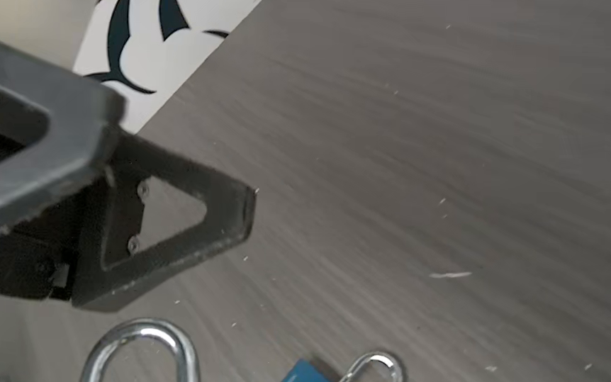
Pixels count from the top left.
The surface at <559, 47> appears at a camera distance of 16.6 in.
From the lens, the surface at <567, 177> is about 14.0 in away.
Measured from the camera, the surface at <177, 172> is 5.9 in away.
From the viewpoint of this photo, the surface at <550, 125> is 15.1 in away.
